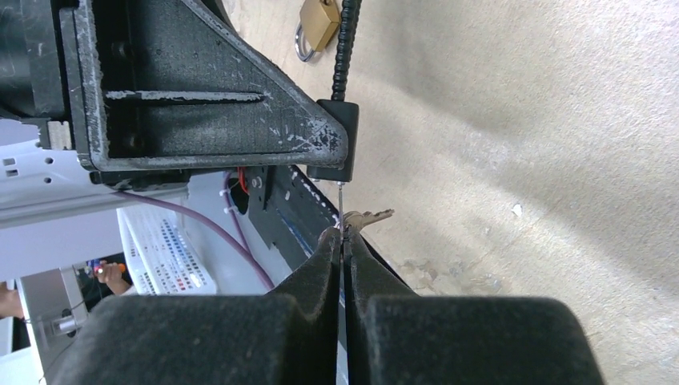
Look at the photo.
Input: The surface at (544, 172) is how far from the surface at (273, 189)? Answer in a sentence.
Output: Going straight from the surface at (273, 189) to the surface at (544, 172) covers 11.4 inches.
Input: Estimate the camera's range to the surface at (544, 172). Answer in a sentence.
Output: Relative to the camera, the surface at (544, 172) sits at a depth of 6.1 inches.
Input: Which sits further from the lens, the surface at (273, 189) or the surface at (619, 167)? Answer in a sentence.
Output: Of the surface at (619, 167) and the surface at (273, 189), the more remote from the camera is the surface at (273, 189).
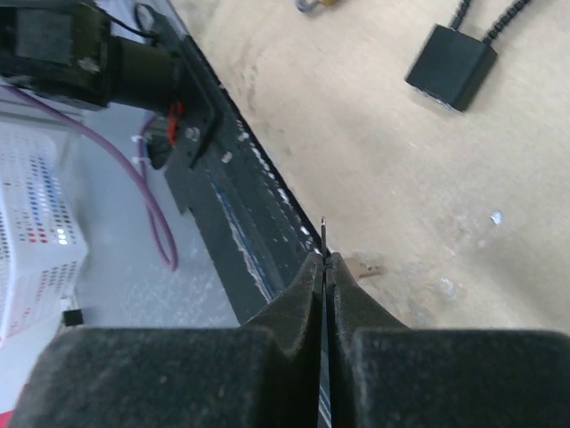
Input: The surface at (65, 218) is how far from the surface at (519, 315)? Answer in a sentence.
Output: Going straight from the surface at (519, 315) to the surface at (65, 218) covers 26.9 inches.
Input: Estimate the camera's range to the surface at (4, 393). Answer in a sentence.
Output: Relative to the camera, the surface at (4, 393) sits at a depth of 84.4 inches.
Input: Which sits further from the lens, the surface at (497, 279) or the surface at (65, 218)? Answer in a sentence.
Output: Of the surface at (65, 218) and the surface at (497, 279), the more remote from the camera is the surface at (65, 218).
